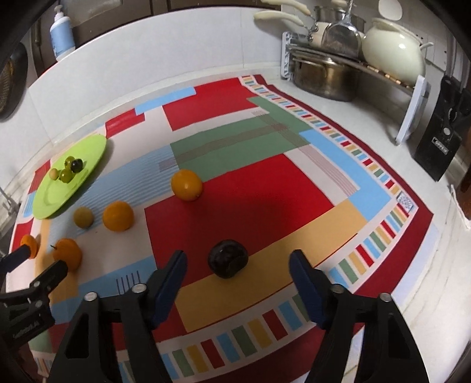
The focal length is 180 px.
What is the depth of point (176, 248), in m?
0.16
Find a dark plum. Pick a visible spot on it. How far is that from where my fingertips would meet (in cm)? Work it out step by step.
Where the fingertips would meet: at (239, 252), depth ≈ 12.9 cm
Dark plum: at (227, 258), depth ≈ 12.6 cm
Ahead = object depth - fingertip depth = 12.6 - 12.9 = -0.3 cm
Right of the fingertips ≈ -0.9 cm
Down from the fingertips ≈ 0.4 cm
Total distance = sqrt(ahead^2 + right^2 + down^2) = sqrt((-0.3)^2 + (-0.9)^2 + 0.4^2) = 1.0 cm
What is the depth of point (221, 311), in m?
0.12
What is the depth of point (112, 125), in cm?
32.4
